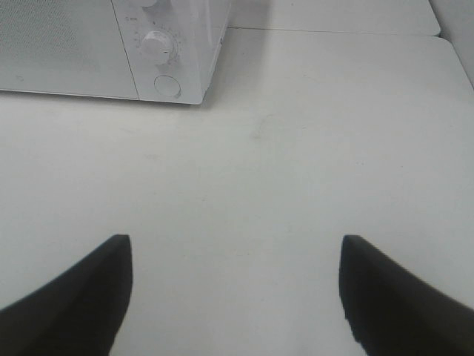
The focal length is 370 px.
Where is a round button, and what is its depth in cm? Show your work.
Pixel: (168, 87)
Edge pixels: (154, 82), (180, 89)
Apparent span = sqrt((180 - 154)**2 + (89 - 82)**2) = 27 px
Physical span ~ 3.7 cm
Depth = focal length * physical span / apparent span = 370 * 3.7 / 27 = 50.7 cm
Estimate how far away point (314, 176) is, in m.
0.46
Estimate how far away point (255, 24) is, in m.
0.70
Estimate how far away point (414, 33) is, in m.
0.67
